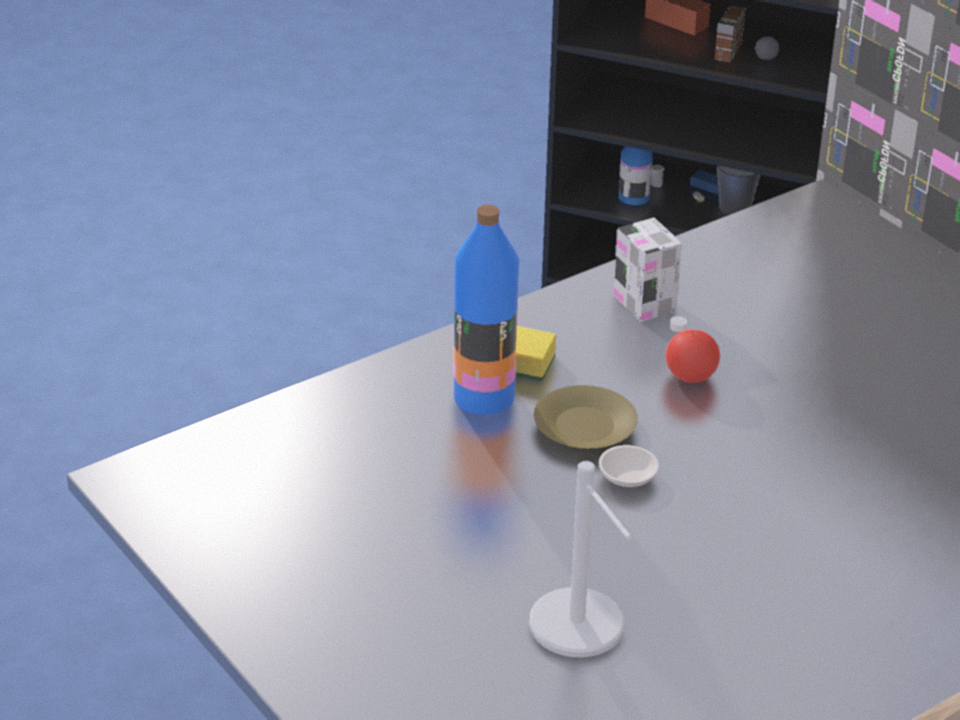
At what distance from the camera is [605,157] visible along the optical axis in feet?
14.048

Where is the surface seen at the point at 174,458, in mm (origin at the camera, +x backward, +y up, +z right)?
(-2873, -135, -418)

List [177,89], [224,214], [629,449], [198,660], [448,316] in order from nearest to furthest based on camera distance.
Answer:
[629,449] → [198,660] → [448,316] → [224,214] → [177,89]

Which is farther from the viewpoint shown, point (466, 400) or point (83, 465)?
point (83, 465)

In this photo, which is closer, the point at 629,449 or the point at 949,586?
the point at 949,586

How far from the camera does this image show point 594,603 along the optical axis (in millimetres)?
2630

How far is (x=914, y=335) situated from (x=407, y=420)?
2.574ft

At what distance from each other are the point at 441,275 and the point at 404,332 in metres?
0.230

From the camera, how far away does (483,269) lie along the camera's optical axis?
2.829 metres

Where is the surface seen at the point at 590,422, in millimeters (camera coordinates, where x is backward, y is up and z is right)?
(-2948, -88, 155)

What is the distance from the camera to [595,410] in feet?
9.748

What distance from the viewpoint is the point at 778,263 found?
329.6cm

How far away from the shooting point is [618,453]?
9.437 feet

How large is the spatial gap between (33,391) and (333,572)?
1.684 metres

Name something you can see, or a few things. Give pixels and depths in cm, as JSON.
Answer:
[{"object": "box", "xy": [647, 269], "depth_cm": 310.5}, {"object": "plate", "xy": [585, 416], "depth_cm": 295.9}]

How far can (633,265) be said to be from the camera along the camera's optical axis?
312.9 cm

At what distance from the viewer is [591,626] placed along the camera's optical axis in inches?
102.20

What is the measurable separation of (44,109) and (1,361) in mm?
1053
